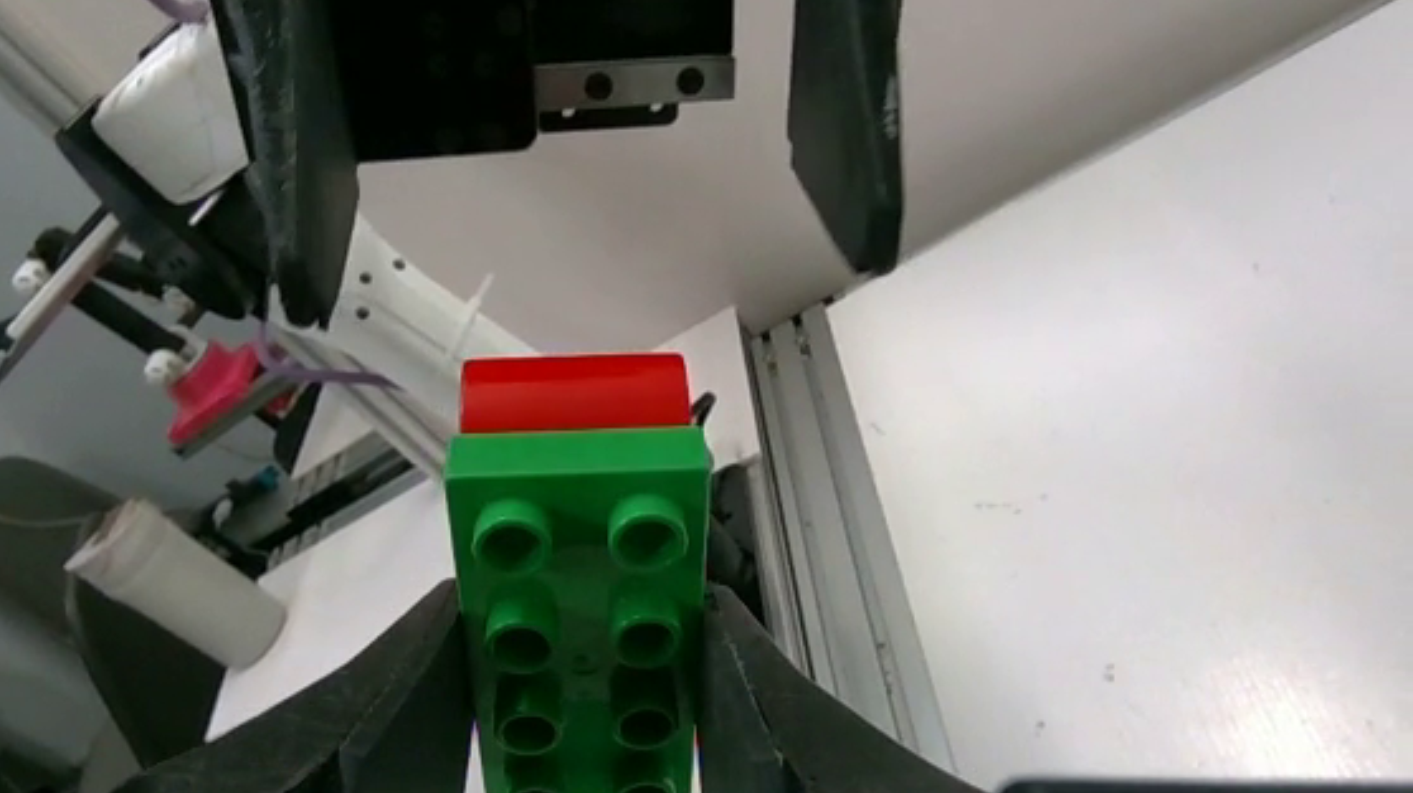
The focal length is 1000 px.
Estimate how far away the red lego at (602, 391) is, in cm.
13.7
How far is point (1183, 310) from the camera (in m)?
0.578
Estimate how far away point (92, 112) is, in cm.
45.3
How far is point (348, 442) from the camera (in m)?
1.177
